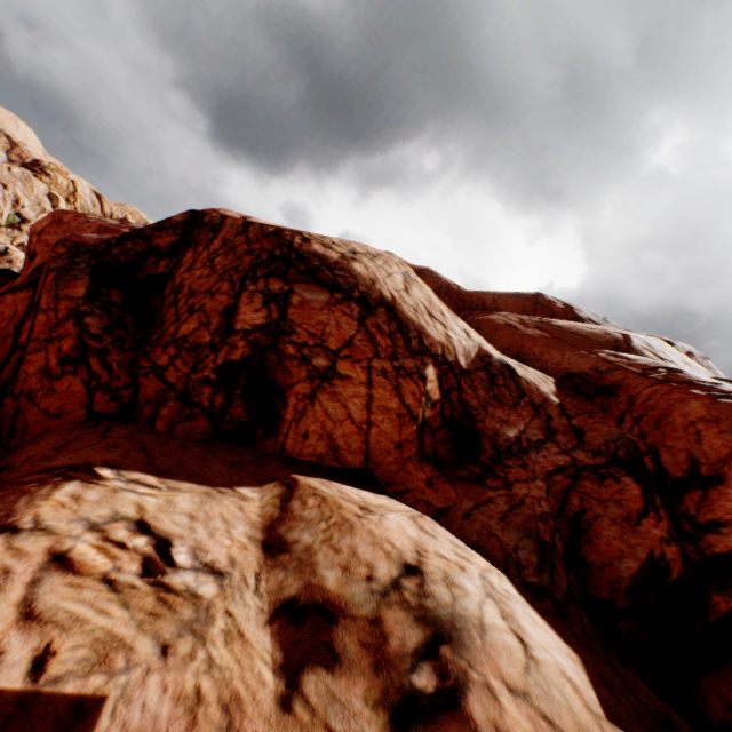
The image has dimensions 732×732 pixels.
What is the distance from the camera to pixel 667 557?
8.77m

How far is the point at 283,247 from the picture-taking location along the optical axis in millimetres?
9219

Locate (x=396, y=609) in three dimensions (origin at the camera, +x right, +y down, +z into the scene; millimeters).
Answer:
(372, 2983, 4492)

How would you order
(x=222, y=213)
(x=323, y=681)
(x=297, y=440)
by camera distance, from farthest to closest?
1. (x=222, y=213)
2. (x=297, y=440)
3. (x=323, y=681)

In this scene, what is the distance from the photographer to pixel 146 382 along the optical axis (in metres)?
7.82

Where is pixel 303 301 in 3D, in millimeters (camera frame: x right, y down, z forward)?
(-1477, -1531, 8672)

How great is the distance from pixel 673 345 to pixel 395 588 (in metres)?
20.5

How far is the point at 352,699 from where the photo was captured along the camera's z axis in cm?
359

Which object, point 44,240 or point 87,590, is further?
point 44,240

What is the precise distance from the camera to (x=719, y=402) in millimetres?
9547

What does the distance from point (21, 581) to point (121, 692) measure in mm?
1673

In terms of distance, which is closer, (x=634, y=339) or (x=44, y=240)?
(x=44, y=240)

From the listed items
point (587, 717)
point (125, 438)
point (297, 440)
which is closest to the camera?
point (587, 717)

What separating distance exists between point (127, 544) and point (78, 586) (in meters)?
0.68

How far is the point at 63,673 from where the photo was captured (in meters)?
3.06

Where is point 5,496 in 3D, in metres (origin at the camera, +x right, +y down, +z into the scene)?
(-5.00, 1.81, 5.07)

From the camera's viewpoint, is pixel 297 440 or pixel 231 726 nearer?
pixel 231 726

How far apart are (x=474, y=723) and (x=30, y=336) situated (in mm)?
11974

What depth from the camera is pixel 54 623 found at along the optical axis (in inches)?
134

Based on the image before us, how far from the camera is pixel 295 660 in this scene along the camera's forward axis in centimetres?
384

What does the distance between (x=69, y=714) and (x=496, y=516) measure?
8.03 metres

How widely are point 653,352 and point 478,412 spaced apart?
1048cm

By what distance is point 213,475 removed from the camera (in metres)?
6.62
